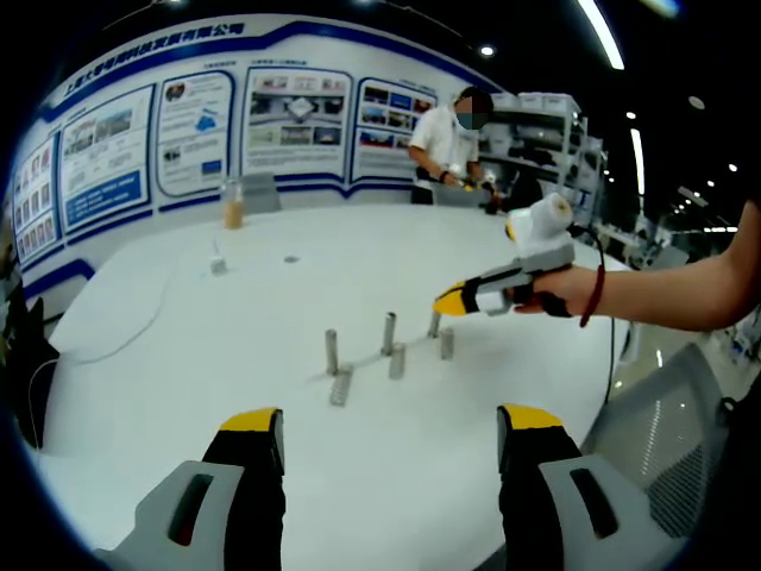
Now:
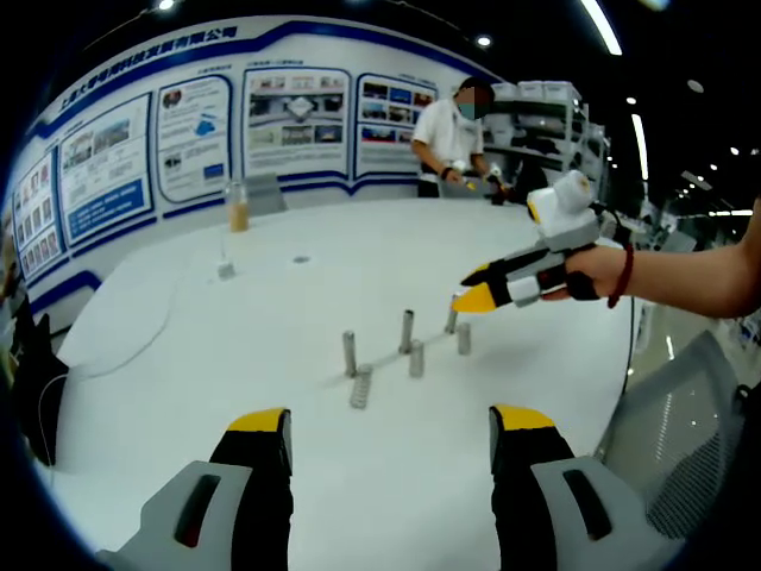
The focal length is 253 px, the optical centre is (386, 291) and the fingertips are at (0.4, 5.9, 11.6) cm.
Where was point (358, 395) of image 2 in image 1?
[338, 392]
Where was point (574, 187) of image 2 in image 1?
[551, 211]
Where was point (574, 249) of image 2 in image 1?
[546, 270]
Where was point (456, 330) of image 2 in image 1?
[439, 334]
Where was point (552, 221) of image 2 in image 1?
[527, 243]
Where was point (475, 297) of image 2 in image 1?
[447, 305]
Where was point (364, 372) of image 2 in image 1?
[345, 371]
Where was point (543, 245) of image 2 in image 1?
[518, 264]
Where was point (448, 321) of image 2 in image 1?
[431, 326]
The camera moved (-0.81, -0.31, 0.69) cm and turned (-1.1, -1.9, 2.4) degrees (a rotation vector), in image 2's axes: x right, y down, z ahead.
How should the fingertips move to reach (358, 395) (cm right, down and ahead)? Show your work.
Same point in image 1: (338, 392)
Lens distortion: small
Without the rotation = (338, 392) rotated by (1.1, 1.9, -2.4) degrees = (351, 388)
Shift in x = 351 - 358 = -7 px, too small to triangulate
Depth by eye ≈ 24.0 cm
Right of the camera ≈ -2.8 cm
Down from the camera ≈ 10.5 cm
Offset = (right, down, depth) - fingertips = (-2.8, 10.5, 24.0) - (0.4, 5.9, 11.6) = (-3.2, 4.6, 12.4) cm
Between the fingers? no
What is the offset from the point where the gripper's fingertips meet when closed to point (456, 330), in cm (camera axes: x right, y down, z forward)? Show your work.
Same point in image 1: (439, 334)
Lens distortion: small
Without the rotation = (439, 334) rotated by (1.1, 1.9, -2.4) degrees = (449, 327)
Shift in x = 449 - 456 = -7 px, too small to triangulate
Depth by eye ≈ 34.2 cm
Right of the camera ≈ 9.7 cm
Down from the camera ≈ 5.3 cm
Offset = (right, down, depth) - fingertips = (9.7, 5.3, 34.2) - (0.4, 5.9, 11.6) = (9.3, -0.6, 22.6) cm
Between the fingers? no
